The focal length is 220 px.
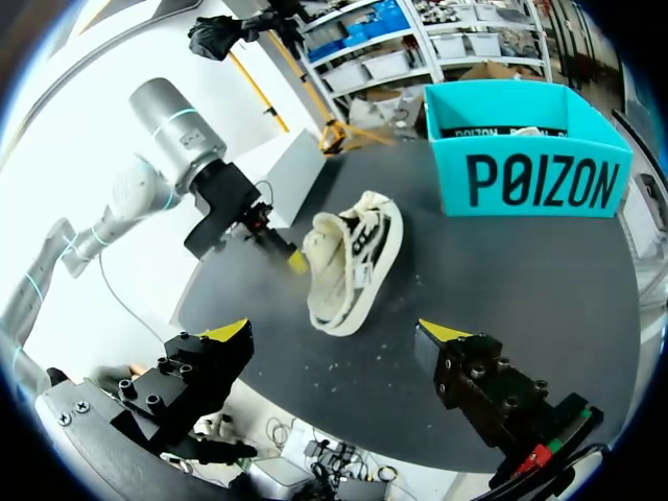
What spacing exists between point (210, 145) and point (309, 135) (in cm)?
46.9

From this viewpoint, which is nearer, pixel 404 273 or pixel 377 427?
pixel 377 427

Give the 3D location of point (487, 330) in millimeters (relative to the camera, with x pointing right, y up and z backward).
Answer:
(200, -109, -224)

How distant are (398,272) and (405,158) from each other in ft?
1.064

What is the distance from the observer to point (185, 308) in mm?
618

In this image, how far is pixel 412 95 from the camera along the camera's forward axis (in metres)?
1.861

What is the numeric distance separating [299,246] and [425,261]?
0.284m

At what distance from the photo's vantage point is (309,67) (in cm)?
170.3

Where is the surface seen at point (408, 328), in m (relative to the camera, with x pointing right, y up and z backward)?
(0.102, -0.113, -0.283)

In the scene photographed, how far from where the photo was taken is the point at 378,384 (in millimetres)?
254

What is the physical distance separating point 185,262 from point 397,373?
1.482m

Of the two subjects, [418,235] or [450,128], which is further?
[450,128]

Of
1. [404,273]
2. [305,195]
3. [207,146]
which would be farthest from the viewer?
[305,195]

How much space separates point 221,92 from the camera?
1397mm

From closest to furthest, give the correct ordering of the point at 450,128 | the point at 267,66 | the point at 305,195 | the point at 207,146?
the point at 207,146, the point at 450,128, the point at 305,195, the point at 267,66

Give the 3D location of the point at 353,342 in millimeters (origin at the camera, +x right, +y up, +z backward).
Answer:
(26, -143, -309)

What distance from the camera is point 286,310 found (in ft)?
1.336

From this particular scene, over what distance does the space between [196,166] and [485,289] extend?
40.8 cm

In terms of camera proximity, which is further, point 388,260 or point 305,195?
point 305,195

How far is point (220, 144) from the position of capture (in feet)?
0.758

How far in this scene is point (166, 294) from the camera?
121.3 centimetres

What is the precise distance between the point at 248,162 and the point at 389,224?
650mm

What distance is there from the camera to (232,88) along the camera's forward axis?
4.795ft
